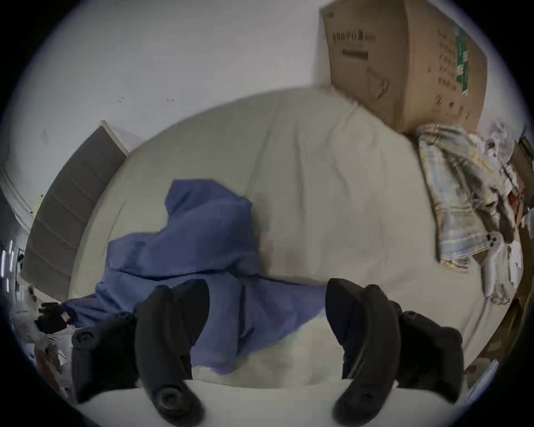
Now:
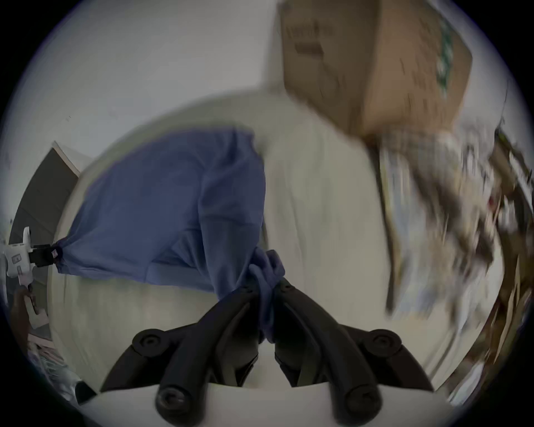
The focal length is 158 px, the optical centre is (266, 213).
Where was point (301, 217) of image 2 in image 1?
[369, 178]
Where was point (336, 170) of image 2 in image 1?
[389, 151]
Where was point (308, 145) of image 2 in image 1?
[364, 132]
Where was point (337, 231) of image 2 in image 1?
[395, 190]
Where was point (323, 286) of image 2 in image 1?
[391, 225]
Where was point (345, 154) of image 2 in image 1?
[393, 141]
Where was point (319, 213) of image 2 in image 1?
[381, 177]
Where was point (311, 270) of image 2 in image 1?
[382, 213]
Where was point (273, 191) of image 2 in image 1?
[346, 160]
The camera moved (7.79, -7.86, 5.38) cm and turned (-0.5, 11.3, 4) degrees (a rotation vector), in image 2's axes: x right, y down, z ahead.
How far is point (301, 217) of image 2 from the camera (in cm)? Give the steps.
Match in image 1: (369, 178)
Lens distortion: too large to triangulate
Depth ~ 20.7 cm
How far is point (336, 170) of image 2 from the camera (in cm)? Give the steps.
Match in image 1: (389, 151)
Lens distortion: too large to triangulate
Depth ~ 24.6 cm
